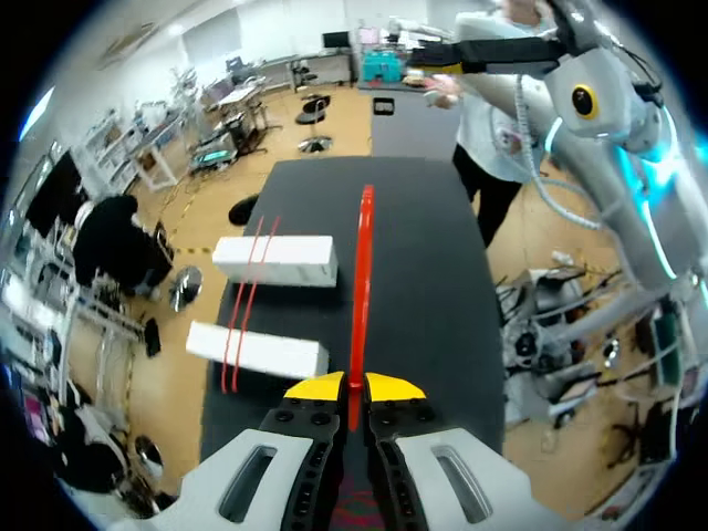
### How far is the spot at pixel (306, 143) from me, looking through this camera?
2.14 meters.

### Give me the range from the camera to the spot at pixel (271, 103).
3.10 meters.

### Could you work out the distance between the spot at pixel (441, 208) and the spot at pixel (306, 143)?
2.04 meters.

### Between the spot at pixel (496, 448) and the spot at pixel (344, 100), how much farther out is the latter?
2.55 meters.

### Which object has the greater depth, the spot at pixel (233, 349) or the spot at pixel (441, 208)?
The spot at pixel (441, 208).

### Looking at this photo, what's the depth of the spot at pixel (209, 188)?
2.00 meters.

